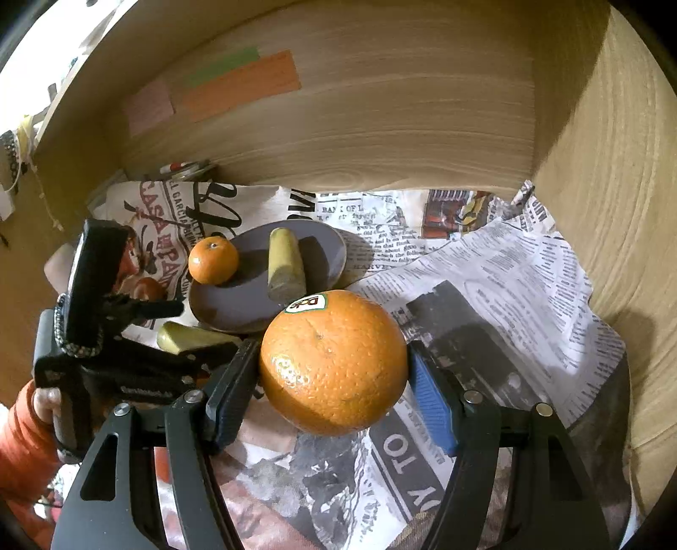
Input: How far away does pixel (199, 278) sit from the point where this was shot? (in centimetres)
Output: It's roughly 28.1 centimeters from the lens.
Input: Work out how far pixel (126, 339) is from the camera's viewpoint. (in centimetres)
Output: 14.0 centimeters.
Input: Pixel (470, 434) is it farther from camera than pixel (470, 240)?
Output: No.
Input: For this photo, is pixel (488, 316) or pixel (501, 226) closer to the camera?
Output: pixel (488, 316)
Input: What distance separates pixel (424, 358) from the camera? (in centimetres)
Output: Around 9.6 centimeters.
